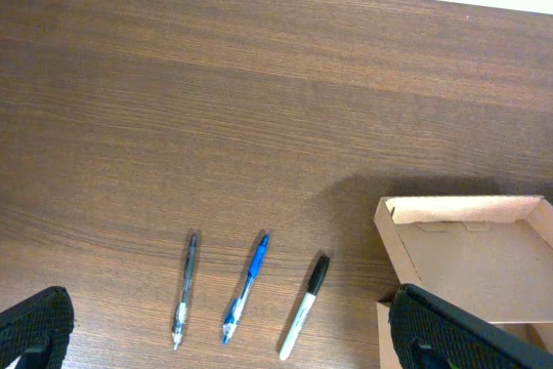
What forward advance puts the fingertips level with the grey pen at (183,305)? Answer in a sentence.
For the fingertips to be even with the grey pen at (183,305), the arm must advance 0.237 meters.
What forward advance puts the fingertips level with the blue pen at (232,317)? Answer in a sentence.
For the fingertips to be even with the blue pen at (232,317), the arm must advance 0.228 meters.
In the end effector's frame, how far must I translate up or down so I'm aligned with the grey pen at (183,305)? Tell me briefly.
Move 0.248 meters down.
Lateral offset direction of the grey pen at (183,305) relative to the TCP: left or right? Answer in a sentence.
The grey pen at (183,305) is positioned to the gripper's left.
